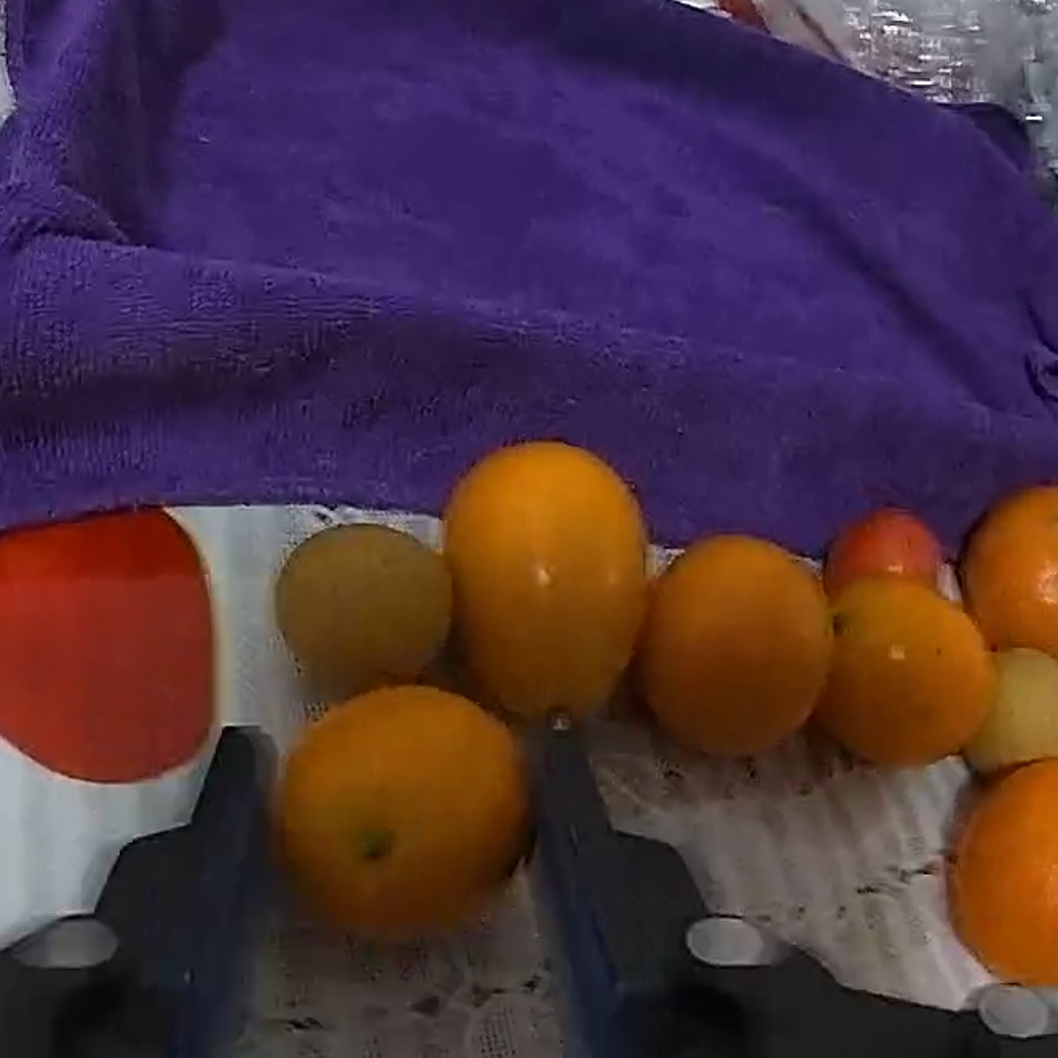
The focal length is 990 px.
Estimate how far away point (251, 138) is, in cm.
22.8
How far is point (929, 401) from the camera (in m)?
0.172
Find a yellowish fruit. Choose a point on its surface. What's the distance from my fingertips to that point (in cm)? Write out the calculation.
Where the fingertips would meet: pixel (396, 759), depth ~ 13.1 cm
Yellowish fruit: pixel (364, 592), depth ~ 13.6 cm
Forward = object depth - fingertip depth = 13.6 - 13.1 = 0.5 cm
Right of the fingertips ~ -0.4 cm
Down from the fingertips ~ -2.2 cm
Distance = sqrt(forward**2 + right**2 + down**2) = sqrt(0.5**2 + (-0.4)**2 + (-2.2)**2) = 2.3 cm
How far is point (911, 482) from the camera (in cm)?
17.8
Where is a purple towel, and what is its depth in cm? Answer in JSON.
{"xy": [329, 209], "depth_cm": 21.4}
